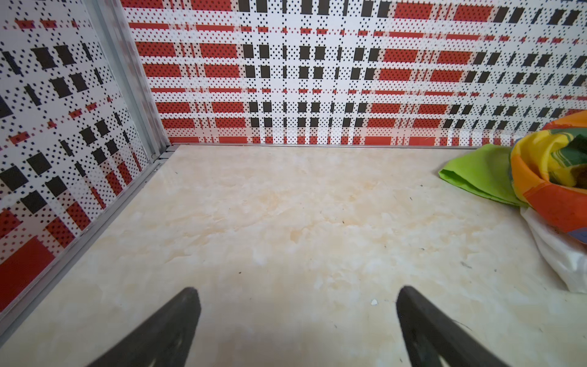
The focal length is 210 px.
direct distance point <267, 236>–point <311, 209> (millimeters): 78
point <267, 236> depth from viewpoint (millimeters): 269
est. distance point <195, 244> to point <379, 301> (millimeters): 219
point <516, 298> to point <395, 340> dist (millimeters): 146
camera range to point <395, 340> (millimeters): 182
